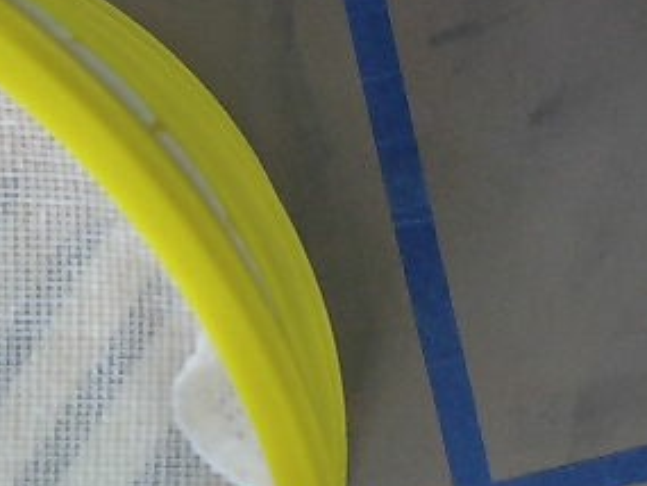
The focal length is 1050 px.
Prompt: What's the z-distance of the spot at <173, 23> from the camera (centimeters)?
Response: Roughly 24.9 cm

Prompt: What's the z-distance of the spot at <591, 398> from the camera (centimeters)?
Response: Roughly 27.5 cm

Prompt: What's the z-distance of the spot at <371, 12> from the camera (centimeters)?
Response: Roughly 25.4 cm

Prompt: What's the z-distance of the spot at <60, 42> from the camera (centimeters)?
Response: Roughly 12.8 cm

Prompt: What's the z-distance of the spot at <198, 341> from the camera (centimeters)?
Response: Roughly 18.4 cm

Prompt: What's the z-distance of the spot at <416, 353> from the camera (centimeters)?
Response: Roughly 26.9 cm

